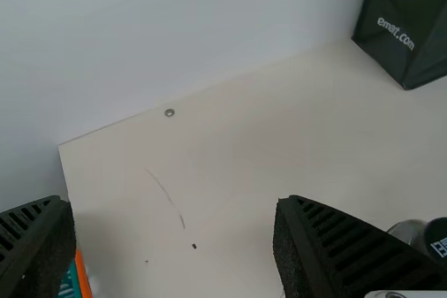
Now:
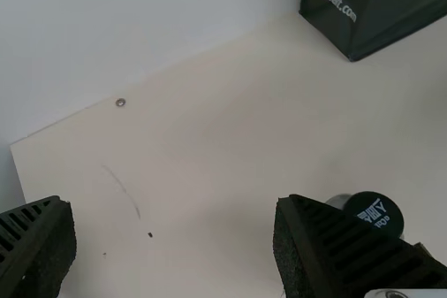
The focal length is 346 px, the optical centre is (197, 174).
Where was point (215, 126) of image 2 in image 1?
[263, 143]
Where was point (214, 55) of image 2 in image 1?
[264, 73]
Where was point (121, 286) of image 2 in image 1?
[162, 295]
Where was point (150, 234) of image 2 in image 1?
[194, 245]
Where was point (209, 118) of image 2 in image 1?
[258, 135]
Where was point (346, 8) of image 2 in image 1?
[404, 36]
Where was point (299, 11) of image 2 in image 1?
[352, 38]
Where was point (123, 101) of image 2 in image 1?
[172, 111]
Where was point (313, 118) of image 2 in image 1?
[364, 142]
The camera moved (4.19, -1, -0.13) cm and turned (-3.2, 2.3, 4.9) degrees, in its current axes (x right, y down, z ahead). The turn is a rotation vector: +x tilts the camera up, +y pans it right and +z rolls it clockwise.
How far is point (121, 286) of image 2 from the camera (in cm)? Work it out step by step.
Match in image 1: (162, 295)
Lens distortion: small
With the camera's turn undone = (162, 295) rotated by (3.2, -2.3, -4.9) degrees = (158, 277)
Parallax in x = 158 - 121 = 37 px
Pixels from centre = 158 - 197 = -39 px
Depth = (focal length * move right - pixels from centre * move ahead) / parallax = (346 * 4.19 - (-39) * (-0.13)) / 37 = (1449.74 - 5.07) / 37 = 1444.67 / 37 = 39.0 cm
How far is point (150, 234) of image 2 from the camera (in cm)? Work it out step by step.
Match in image 1: (194, 245)
Lens distortion: small
With the camera's turn undone = (194, 245) rotated by (3.2, -2.3, -4.9) degrees = (185, 226)
Parallax in x = 185 - 150 = 35 px
Pixels from centre = 185 - 197 = -12 px
Depth = (focal length * move right - pixels from centre * move ahead) / parallax = (346 * 4.19 - (-12) * (-0.13)) / 35 = (1449.74 - 1.56) / 35 = 1448.18 / 35 = 41.4 cm
